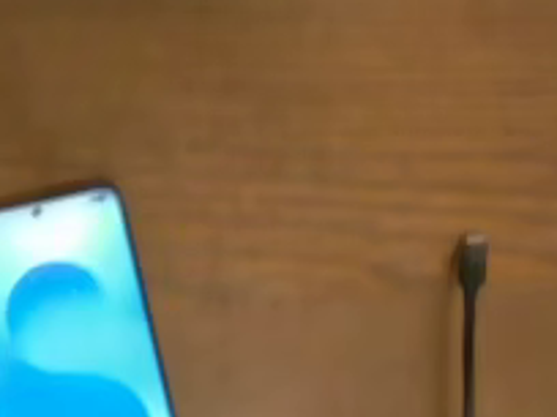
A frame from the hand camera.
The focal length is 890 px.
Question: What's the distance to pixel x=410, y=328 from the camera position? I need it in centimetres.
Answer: Somewhere near 42.1 cm.

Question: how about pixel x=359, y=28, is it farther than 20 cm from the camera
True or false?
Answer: true

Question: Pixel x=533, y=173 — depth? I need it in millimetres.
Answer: I'd estimate 455 mm.

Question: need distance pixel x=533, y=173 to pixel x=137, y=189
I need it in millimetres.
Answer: That's roughly 198 mm.

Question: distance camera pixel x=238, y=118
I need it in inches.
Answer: 16.5 in or so.

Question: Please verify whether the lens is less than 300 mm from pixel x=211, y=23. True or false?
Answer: false

